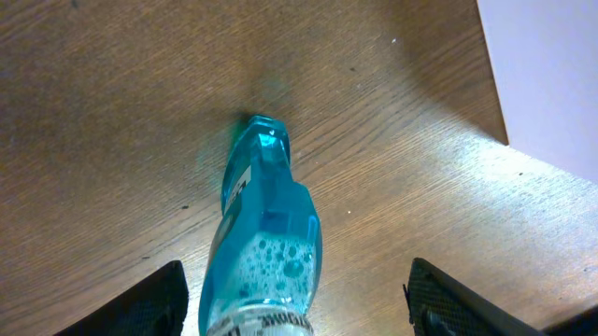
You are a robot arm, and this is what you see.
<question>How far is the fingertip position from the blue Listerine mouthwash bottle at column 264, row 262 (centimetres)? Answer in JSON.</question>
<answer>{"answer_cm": 1.2}</answer>
